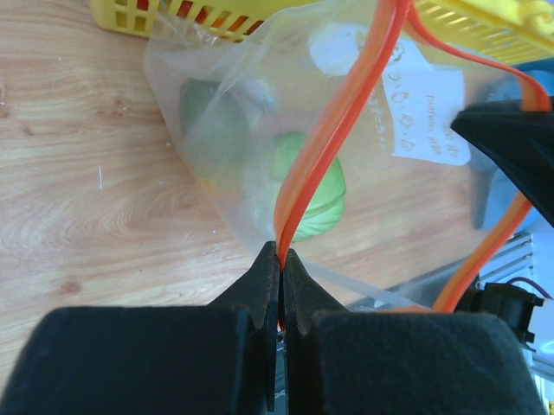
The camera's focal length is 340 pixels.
The distance from the camera to point (44, 76) minus the distance to point (460, 114) comes out to eleven centimetres.
The distance from the camera to point (356, 254) minus the distance to point (293, 307) comes out to forty centimetres.
The distance from the camera to point (437, 263) minus the distance to point (137, 19) comes out to twenty-nine centimetres.
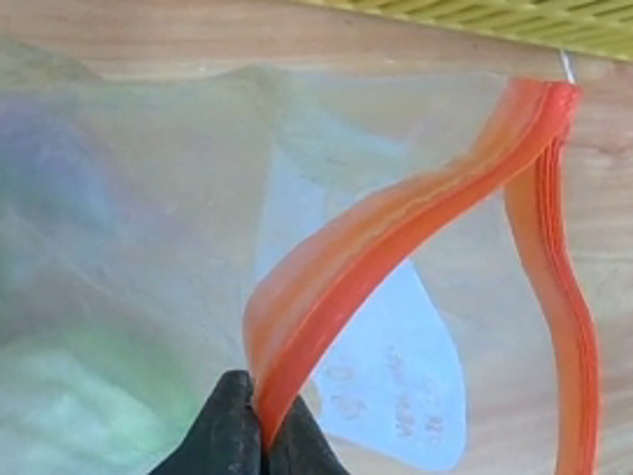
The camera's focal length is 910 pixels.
The distance from the camera to point (417, 376) minus the distance to point (22, 322) comes out to nine centimetres.
The distance from the camera to point (441, 145) minus the distance to point (24, 52) comes out to nine centimetres.
